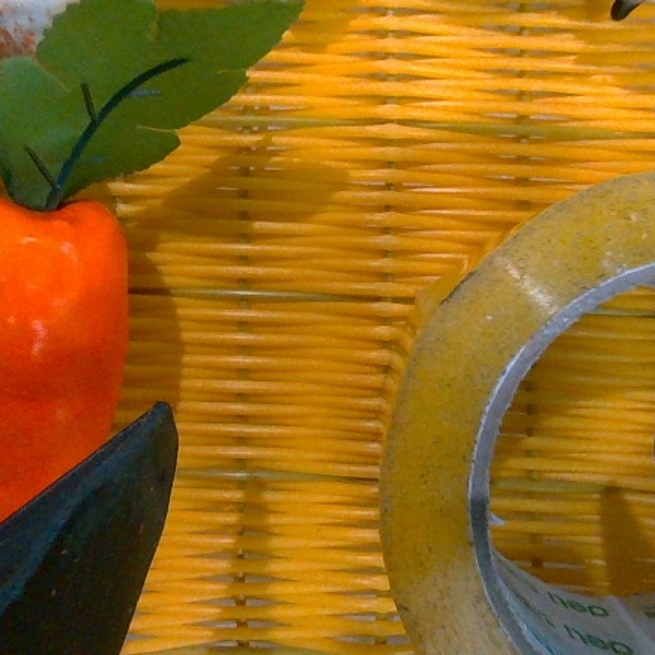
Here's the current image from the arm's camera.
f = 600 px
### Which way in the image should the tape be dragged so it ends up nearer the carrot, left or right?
Left.

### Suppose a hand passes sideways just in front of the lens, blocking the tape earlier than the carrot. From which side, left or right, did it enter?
Right.

